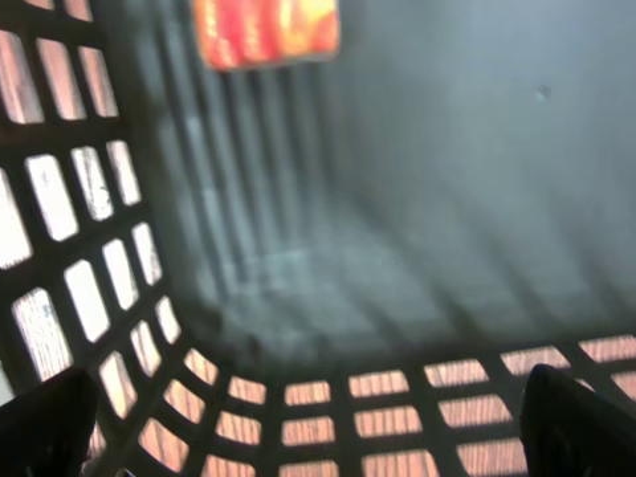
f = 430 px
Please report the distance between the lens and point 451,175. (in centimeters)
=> about 20.1cm
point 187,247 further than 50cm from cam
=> no
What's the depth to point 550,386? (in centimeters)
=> about 8.7cm
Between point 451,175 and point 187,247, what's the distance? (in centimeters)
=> about 12.8cm
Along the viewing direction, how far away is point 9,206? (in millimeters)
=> about 110mm
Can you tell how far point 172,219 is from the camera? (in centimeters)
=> about 19.8cm
